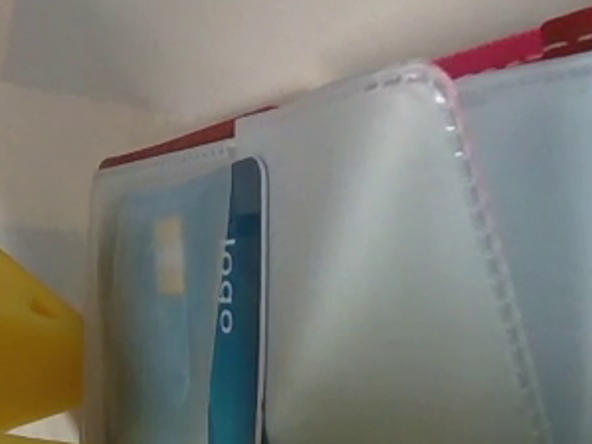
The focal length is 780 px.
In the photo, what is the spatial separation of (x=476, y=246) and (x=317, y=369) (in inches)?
1.02

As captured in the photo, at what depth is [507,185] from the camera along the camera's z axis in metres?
0.079

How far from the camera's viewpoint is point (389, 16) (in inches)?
3.93

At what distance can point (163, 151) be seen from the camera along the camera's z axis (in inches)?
5.36

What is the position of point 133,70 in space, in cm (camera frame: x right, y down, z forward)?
(-3.2, -3.0, 15.3)

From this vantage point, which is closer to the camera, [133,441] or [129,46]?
[133,441]

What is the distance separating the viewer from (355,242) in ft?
0.298

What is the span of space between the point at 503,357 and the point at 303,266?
0.028 m

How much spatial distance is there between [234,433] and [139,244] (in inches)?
1.68

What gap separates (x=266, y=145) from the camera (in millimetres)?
107

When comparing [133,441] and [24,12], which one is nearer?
[133,441]

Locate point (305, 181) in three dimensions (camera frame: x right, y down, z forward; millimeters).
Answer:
(1, -5, 98)

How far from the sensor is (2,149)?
212mm

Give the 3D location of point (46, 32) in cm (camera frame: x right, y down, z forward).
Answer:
(-6.2, -4.7, 19.2)

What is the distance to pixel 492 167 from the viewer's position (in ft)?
0.266

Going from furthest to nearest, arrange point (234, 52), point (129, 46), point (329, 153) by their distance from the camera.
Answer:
point (129, 46) → point (234, 52) → point (329, 153)

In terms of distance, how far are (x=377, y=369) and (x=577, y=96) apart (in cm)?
3.6

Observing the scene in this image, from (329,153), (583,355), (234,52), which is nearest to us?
(583,355)

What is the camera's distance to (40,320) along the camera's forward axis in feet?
0.461

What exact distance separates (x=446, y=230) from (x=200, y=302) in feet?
0.139

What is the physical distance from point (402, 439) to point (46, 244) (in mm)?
122

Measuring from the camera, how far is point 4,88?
0.214 meters
